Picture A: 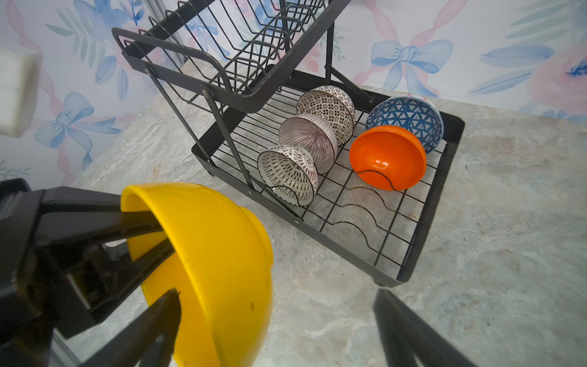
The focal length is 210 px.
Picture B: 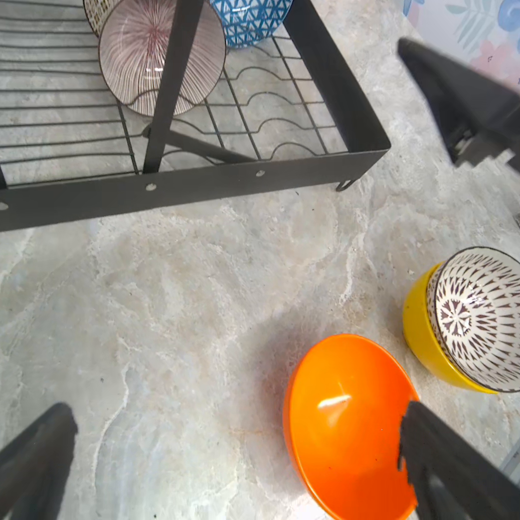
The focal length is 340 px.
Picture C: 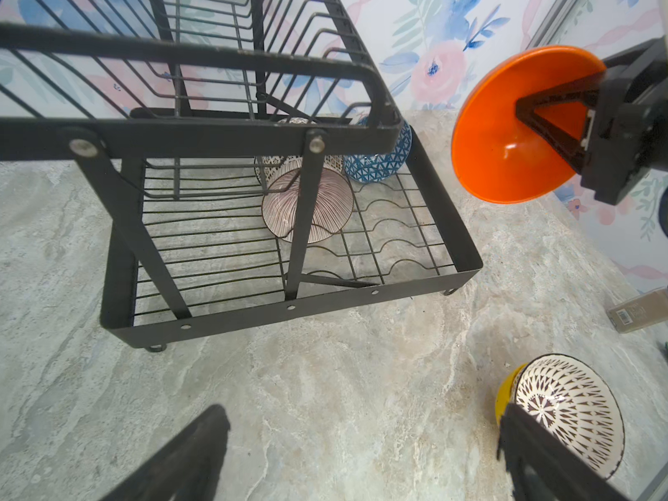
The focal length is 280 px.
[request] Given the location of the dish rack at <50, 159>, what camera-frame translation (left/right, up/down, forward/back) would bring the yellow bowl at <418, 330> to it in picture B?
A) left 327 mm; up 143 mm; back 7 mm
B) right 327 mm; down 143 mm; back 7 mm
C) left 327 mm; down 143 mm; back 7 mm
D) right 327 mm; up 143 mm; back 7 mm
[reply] A) left 327 mm; up 143 mm; back 7 mm
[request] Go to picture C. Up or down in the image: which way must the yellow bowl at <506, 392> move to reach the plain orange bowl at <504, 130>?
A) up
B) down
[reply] A) up
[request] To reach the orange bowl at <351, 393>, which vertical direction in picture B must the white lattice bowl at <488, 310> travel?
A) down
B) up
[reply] A) down
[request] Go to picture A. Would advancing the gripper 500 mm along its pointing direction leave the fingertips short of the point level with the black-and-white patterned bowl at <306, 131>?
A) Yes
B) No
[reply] B) No
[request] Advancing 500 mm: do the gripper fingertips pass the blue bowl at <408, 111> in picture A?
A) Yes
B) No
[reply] A) Yes
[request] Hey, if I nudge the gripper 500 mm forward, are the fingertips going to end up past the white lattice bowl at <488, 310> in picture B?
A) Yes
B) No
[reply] A) Yes
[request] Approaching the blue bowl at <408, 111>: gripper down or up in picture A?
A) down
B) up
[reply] B) up
